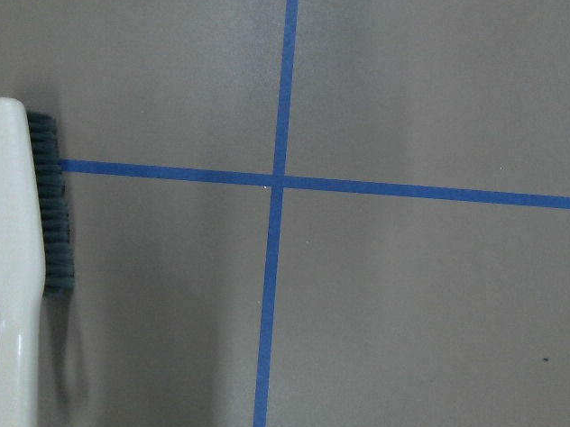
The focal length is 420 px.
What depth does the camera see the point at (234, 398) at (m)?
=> 0.332
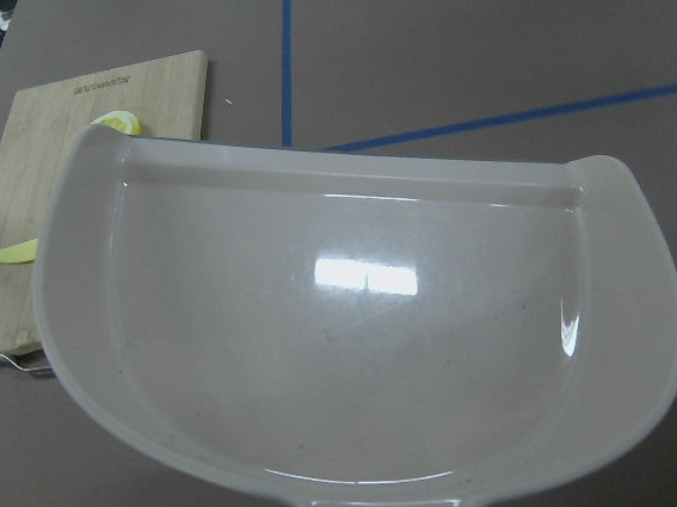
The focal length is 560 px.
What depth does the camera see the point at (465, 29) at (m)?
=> 0.558
